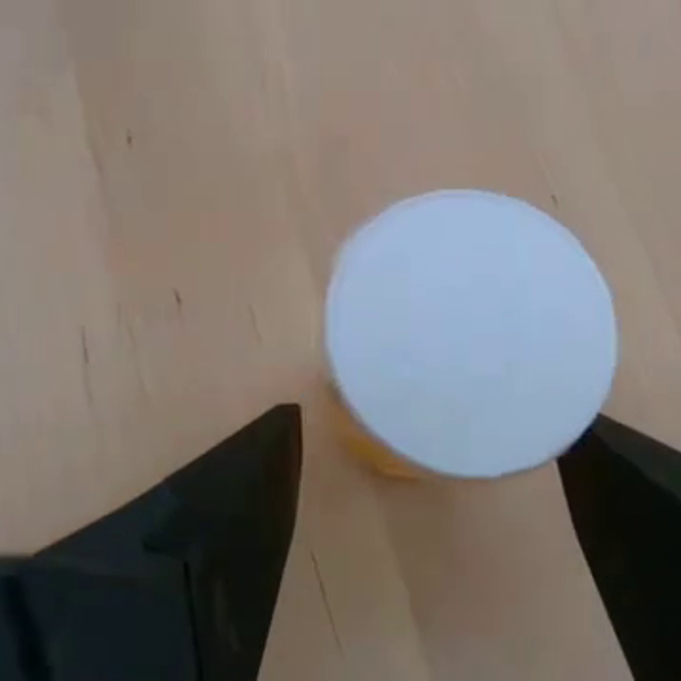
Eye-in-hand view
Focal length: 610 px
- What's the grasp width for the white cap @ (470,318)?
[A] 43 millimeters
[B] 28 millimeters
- A
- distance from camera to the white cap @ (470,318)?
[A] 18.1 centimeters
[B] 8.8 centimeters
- B
